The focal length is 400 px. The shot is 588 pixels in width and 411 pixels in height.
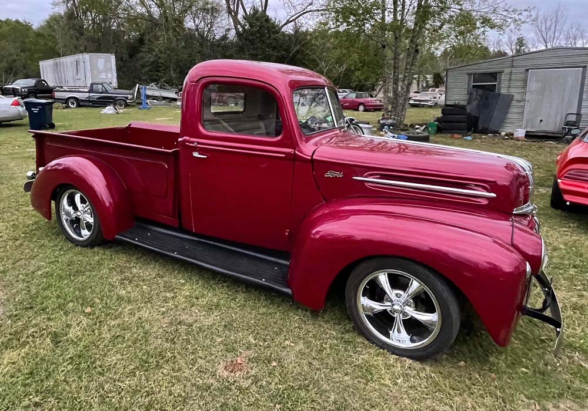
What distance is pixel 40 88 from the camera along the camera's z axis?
24.6 metres

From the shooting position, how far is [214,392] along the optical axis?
239 cm

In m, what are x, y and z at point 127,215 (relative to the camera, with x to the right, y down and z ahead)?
(-1.66, 0.10, 3.97)

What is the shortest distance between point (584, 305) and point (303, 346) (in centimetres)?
242

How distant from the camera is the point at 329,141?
324 centimetres

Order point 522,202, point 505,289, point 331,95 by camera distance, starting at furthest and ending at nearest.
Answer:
point 331,95, point 522,202, point 505,289

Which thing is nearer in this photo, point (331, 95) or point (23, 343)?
point (23, 343)

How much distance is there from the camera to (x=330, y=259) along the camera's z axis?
270 centimetres

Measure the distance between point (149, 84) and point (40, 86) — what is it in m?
11.5

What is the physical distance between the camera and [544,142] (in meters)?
12.5

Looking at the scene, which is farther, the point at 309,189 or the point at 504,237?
the point at 309,189

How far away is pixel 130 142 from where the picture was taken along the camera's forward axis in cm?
527

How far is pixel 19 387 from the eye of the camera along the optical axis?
2.38 metres

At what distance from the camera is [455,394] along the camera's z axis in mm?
2410

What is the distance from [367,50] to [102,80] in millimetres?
19711

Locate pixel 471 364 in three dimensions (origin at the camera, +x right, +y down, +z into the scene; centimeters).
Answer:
(118, 106, 265)

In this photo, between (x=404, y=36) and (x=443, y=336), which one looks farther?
(x=404, y=36)

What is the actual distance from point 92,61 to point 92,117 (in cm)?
1064

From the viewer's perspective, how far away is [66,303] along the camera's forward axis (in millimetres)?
3227

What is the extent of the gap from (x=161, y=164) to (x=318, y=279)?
1.85 meters

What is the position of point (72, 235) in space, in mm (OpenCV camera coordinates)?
(-2362, 322, 4234)

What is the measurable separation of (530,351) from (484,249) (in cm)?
101

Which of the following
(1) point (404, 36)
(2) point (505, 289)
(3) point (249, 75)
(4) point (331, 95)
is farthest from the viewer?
(1) point (404, 36)
